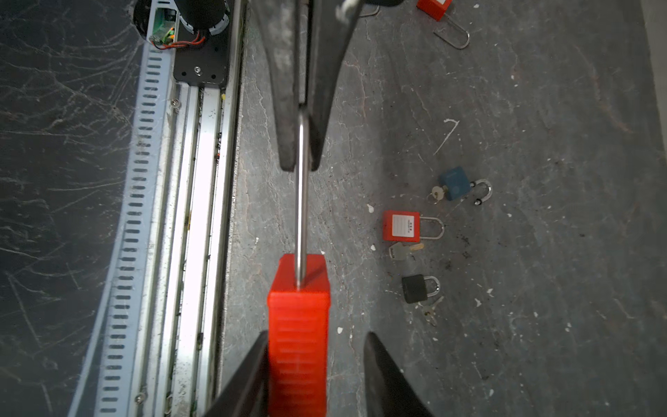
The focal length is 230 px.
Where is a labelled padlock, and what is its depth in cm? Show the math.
Position in the image: (415, 293)
Opposite edges: (418, 274), (423, 300)
Span in pixels = √((423 - 418)² + (300 - 274)²) = 26 px
Real span ≈ 3.4 cm
Distance from the camera = focal length · real span / span in pixels = 230 · 3.4 / 26 = 30.1 cm
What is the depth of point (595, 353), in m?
0.343
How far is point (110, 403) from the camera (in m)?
0.278
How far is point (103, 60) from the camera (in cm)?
32.5
